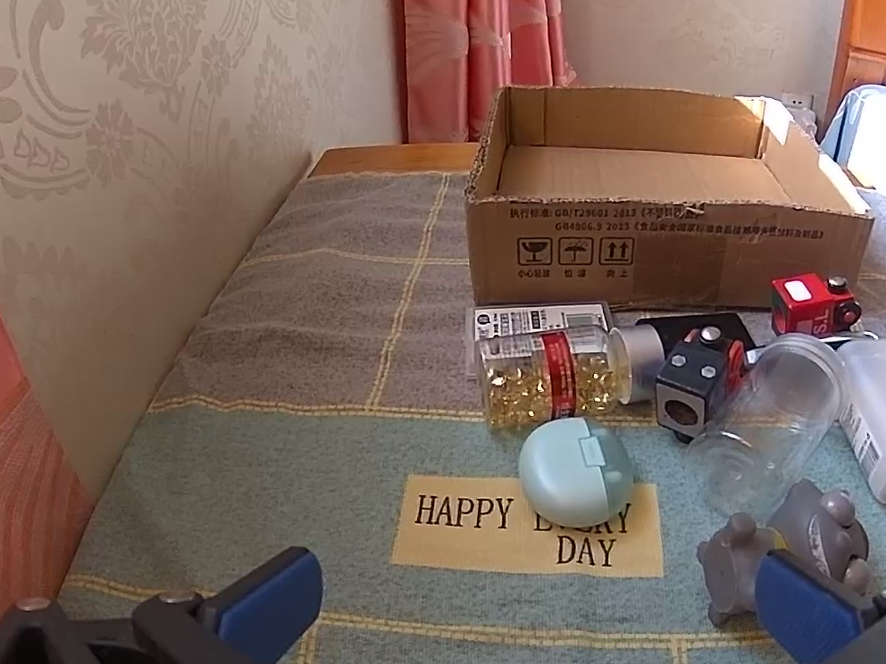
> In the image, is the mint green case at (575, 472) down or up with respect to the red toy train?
down
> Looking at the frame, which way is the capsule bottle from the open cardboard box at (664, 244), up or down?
down
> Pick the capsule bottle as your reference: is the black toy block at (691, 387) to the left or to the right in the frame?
right
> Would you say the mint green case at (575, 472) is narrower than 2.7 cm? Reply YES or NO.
NO
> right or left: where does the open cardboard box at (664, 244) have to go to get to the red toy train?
right
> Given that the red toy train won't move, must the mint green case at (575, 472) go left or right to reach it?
right
